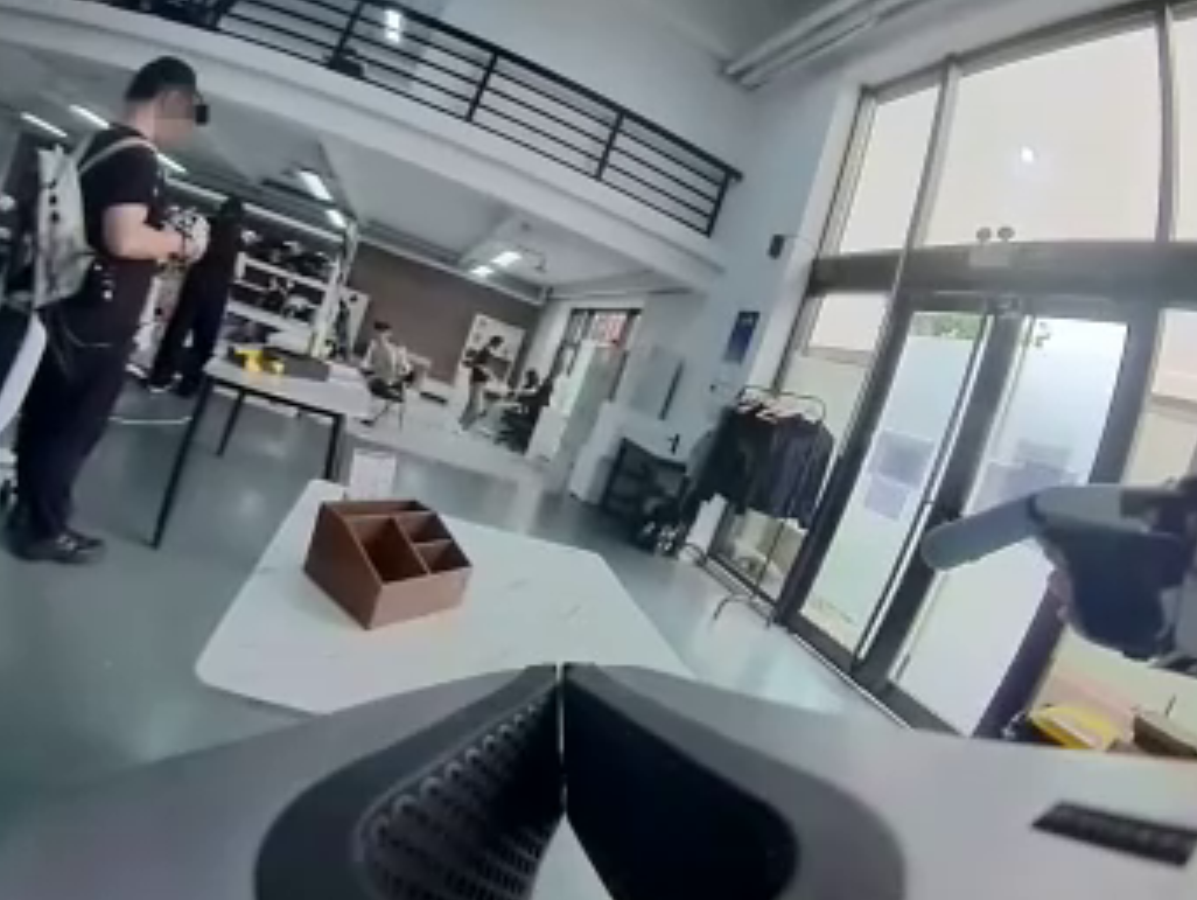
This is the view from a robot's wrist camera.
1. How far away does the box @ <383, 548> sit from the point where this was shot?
771 millimeters
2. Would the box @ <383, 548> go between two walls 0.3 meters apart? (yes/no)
yes
